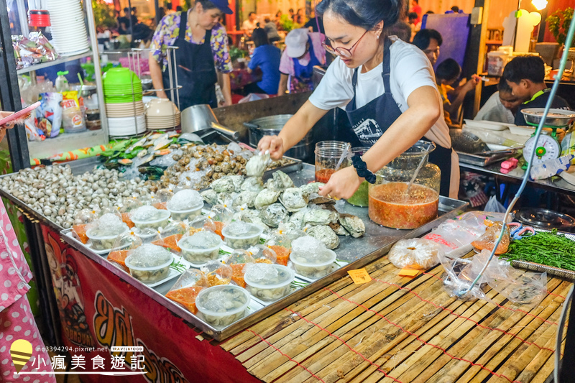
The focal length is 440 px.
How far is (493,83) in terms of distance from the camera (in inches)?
233

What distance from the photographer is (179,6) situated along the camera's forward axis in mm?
5246

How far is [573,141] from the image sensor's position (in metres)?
2.86

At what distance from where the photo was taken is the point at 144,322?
62.4 inches

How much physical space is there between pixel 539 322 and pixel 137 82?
9.51 ft

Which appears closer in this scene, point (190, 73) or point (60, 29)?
point (60, 29)

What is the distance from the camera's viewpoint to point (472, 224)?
6.14 ft

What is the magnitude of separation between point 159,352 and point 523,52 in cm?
630

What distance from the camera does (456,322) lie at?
132 cm

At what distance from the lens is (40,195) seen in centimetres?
226

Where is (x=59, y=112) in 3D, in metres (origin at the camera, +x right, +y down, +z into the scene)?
(-1.53, -0.53, 2.97)

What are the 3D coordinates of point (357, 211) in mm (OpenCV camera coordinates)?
(330, 95, 2082)

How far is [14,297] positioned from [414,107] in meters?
1.69

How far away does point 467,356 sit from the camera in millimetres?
1185

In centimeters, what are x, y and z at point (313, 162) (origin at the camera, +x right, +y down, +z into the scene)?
(21, -23, 353)

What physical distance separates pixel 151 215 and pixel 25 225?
1.38m

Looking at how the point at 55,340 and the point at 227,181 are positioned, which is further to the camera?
the point at 55,340

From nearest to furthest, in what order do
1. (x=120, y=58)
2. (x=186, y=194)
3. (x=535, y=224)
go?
(x=186, y=194)
(x=535, y=224)
(x=120, y=58)

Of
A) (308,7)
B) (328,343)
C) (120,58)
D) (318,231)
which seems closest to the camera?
(328,343)

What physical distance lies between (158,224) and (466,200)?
2956mm

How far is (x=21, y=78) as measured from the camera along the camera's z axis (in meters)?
2.83

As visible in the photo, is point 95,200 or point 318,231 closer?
point 318,231

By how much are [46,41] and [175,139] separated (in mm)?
1004
